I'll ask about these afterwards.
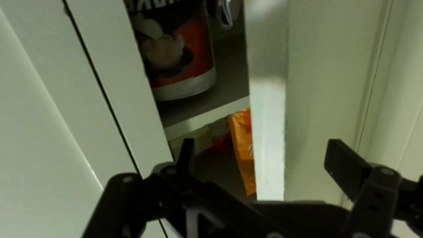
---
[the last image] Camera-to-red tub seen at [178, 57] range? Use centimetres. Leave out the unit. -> 31.1
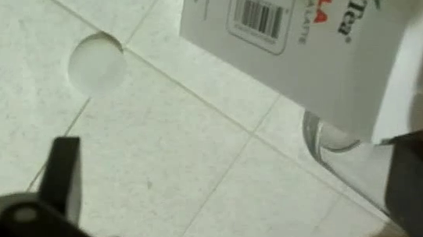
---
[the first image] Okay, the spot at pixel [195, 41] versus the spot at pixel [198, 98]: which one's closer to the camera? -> spot at pixel [195, 41]
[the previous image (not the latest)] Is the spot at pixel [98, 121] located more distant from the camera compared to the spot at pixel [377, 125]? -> no
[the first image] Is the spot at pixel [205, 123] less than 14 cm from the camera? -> no
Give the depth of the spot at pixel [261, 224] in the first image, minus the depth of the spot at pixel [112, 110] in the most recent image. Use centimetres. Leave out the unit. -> -21.6
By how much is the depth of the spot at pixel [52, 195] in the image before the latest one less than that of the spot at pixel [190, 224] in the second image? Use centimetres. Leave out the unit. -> 6.9
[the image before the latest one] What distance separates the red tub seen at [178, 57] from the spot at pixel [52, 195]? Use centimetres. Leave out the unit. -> 22.4
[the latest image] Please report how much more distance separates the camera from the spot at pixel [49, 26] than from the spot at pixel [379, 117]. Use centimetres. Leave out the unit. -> 5.1
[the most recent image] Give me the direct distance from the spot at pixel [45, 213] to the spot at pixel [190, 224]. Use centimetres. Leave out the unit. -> 24.6
